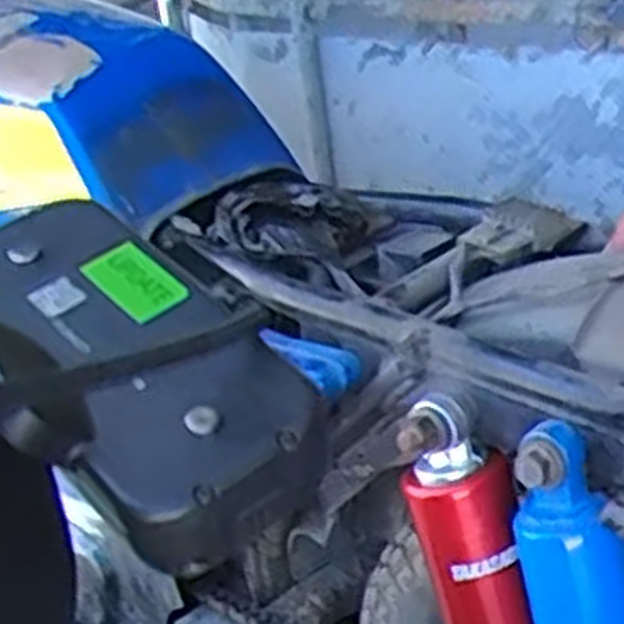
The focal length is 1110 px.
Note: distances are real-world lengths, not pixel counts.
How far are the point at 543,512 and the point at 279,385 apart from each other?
0.327 meters

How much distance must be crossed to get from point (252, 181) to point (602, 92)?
0.335m

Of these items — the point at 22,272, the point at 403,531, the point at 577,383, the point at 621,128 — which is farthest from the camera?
the point at 621,128

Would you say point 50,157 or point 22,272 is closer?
point 22,272

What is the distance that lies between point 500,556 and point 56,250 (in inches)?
13.78

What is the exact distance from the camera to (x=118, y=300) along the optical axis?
0.256m

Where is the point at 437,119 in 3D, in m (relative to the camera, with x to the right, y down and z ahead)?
(0.121, -0.183, 1.076)

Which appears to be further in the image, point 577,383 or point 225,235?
point 225,235

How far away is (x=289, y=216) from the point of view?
28.22 inches

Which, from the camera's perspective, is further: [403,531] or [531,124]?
[531,124]

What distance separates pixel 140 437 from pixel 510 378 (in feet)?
1.158

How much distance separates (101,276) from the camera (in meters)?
0.262

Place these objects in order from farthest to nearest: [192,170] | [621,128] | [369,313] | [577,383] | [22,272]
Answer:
1. [621,128]
2. [192,170]
3. [369,313]
4. [577,383]
5. [22,272]

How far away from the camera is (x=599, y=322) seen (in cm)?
53.9

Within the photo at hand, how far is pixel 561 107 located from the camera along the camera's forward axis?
3.227 ft

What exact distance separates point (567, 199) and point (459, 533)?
506 mm

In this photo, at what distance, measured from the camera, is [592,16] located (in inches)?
36.67

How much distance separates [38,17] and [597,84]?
0.451 m

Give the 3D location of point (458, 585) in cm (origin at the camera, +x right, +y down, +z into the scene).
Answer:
(7.5, 14.1, 55.7)

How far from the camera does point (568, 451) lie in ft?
1.691

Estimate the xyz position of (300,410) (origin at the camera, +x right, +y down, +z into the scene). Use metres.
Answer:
(-0.002, 0.020, 0.225)

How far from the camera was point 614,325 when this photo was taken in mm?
533

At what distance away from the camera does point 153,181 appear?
0.779m
